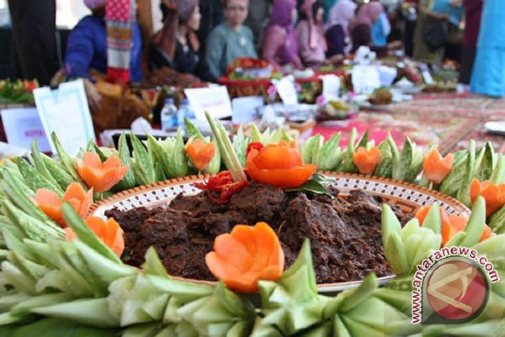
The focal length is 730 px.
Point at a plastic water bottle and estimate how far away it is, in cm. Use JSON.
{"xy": [169, 116], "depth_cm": 355.9}
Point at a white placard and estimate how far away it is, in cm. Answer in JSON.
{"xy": [65, 115], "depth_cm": 286.4}
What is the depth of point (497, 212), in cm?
184.8
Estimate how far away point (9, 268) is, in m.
1.480
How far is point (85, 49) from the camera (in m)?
4.195
